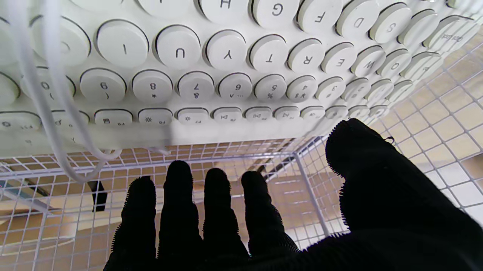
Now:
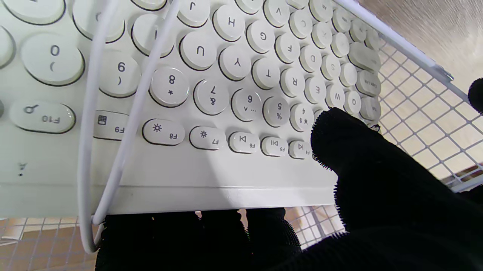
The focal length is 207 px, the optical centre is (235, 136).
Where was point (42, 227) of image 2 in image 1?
[93, 225]
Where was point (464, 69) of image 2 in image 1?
out of view
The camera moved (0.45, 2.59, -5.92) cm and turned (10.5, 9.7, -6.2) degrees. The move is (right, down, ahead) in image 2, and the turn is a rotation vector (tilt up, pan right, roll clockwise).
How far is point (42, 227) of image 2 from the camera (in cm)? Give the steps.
In image 1: (93, 225)
Lens distortion: small
Without the rotation = (93, 225) rotated by (-10.5, -9.7, 6.2) degrees = (-1, 271)
Disparity in y = 271 - 227 = 44 px
Pixels from centre = 271 - 136 = 135 px
Depth = (focal length * move down - pixels from centre * move ahead) / disparity = (207 * 2.59 - 135 * (-5.92)) / 44 = (536.13 - (-799.2)) / 44 = 1335.33 / 44 = 30.3 cm
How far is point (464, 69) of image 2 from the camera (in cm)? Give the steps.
In image 1: out of view, so can't triangulate
Estimated depth ≈ 28.1 cm
